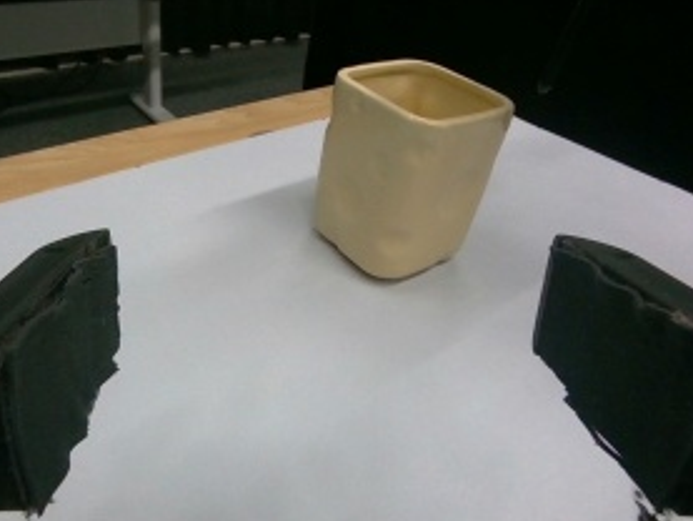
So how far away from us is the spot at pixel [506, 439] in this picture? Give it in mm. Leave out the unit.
272
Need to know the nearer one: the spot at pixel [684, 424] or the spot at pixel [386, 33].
spot at pixel [684, 424]
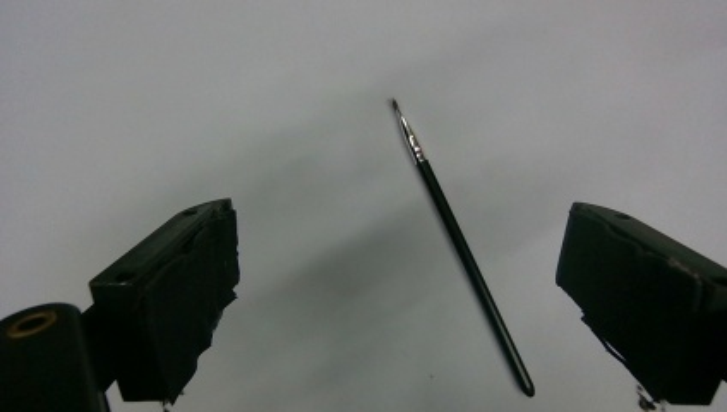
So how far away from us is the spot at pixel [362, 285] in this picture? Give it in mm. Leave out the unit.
175
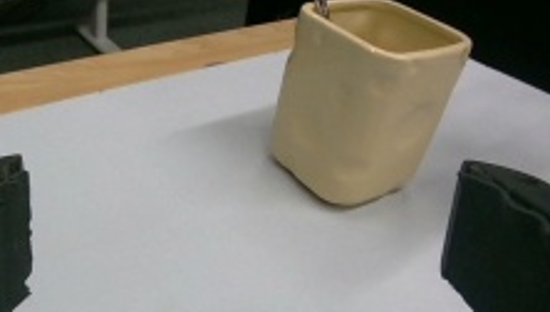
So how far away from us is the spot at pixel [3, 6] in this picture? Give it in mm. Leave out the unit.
1985
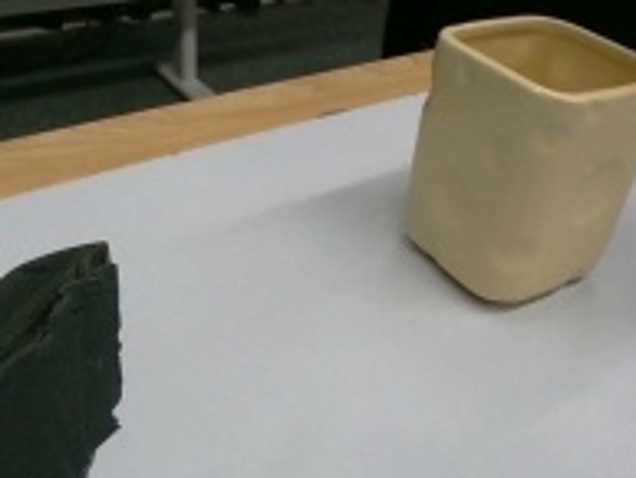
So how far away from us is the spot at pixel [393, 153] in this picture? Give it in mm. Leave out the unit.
457
